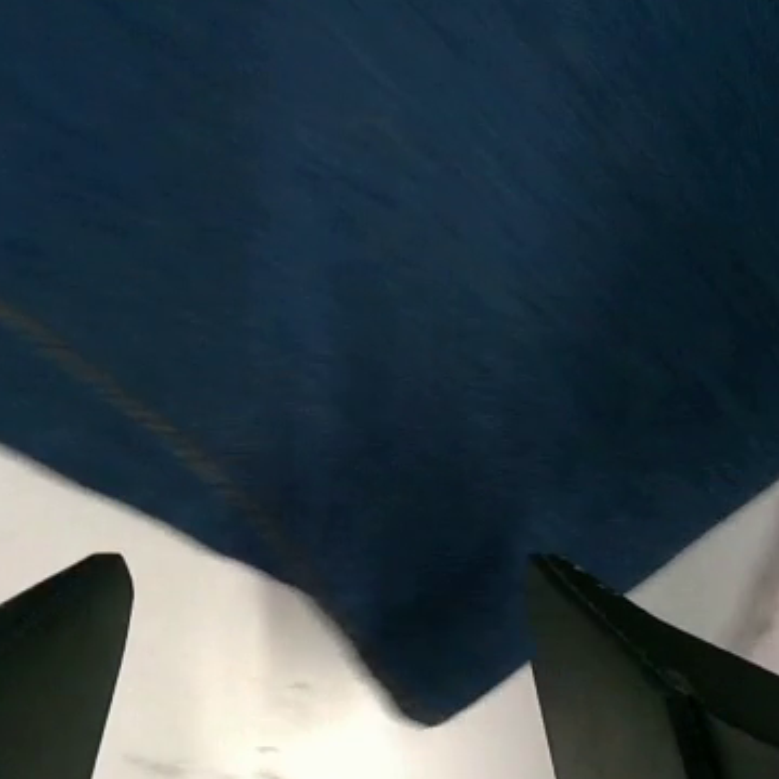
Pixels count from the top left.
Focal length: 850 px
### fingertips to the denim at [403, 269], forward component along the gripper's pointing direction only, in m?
About 0.056m.

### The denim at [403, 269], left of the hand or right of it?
Right.

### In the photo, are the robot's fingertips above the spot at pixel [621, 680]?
Yes.

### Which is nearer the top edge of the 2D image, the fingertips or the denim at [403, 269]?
The denim at [403, 269].

